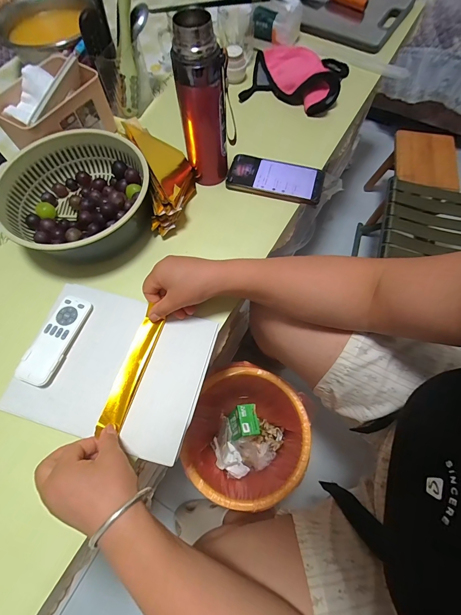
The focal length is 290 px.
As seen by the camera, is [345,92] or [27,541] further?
[345,92]

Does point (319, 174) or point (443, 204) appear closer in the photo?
point (319, 174)

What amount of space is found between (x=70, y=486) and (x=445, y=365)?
1.574ft

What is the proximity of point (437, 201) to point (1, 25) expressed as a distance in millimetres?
1078

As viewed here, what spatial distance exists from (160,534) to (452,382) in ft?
1.17

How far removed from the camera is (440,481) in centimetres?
25.5

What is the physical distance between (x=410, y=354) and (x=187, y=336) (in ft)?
1.05

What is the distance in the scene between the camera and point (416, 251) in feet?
2.39

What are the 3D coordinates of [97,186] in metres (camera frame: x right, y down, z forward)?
(-0.228, -0.207, 0.496)

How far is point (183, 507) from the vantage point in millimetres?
730

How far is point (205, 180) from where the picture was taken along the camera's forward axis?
20.11 inches

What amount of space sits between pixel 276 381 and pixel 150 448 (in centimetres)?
31.5

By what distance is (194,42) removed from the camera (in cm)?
33.7

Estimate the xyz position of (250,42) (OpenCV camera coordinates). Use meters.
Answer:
(0.045, -0.583, 0.639)

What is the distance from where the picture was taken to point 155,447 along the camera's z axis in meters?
0.36

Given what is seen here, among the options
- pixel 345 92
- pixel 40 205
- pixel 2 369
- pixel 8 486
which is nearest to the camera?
pixel 8 486

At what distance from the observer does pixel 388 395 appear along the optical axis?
0.41 m

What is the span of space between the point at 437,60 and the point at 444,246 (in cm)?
74.9

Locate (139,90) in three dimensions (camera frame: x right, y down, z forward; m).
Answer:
(-0.174, -0.416, 0.556)

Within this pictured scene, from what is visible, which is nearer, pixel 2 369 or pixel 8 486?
pixel 8 486

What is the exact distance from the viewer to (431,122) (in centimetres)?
115.1

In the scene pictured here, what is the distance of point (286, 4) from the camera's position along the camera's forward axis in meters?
0.58

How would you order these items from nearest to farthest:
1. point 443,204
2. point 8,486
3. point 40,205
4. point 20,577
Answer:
point 20,577 < point 8,486 < point 40,205 < point 443,204
